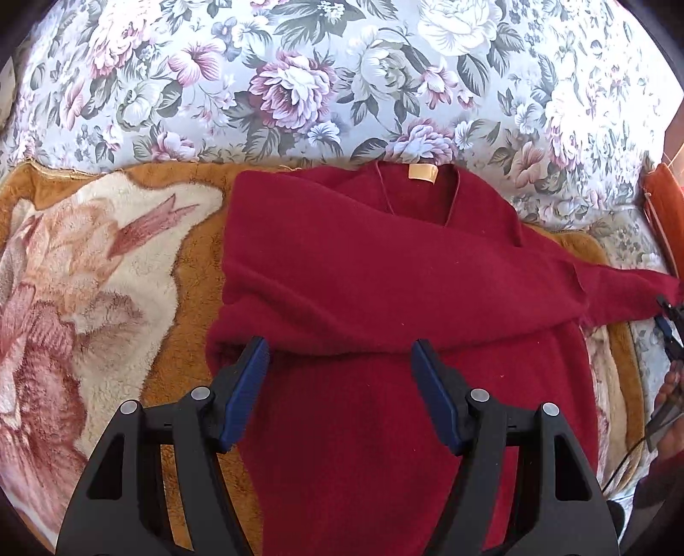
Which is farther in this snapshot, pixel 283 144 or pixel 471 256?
pixel 283 144

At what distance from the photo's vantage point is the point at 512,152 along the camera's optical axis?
249 mm

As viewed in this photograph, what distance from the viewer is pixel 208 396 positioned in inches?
2.79

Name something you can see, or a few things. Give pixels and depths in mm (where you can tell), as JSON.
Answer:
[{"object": "red sweater", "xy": [385, 291], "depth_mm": 166}, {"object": "floral sofa", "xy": [299, 86], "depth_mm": 201}, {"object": "plush brown blanket", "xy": [107, 274]}]

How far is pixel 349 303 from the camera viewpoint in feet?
0.51

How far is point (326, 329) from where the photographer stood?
144 mm

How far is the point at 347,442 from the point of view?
0.407ft

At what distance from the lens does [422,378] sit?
9.5cm

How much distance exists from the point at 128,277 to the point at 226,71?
0.694 feet

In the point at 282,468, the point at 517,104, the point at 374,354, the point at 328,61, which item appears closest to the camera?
the point at 282,468

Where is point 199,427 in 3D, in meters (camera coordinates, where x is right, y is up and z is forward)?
(-0.039, -0.042, 0.058)

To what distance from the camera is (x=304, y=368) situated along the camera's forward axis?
0.473 ft

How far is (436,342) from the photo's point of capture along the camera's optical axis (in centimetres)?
16.5

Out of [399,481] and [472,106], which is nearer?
[399,481]

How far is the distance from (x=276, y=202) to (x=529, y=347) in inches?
9.81

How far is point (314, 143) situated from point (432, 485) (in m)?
0.31

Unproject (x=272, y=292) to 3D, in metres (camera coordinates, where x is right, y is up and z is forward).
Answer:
(-0.039, -0.007, 0.150)

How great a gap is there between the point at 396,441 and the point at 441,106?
30.2 cm
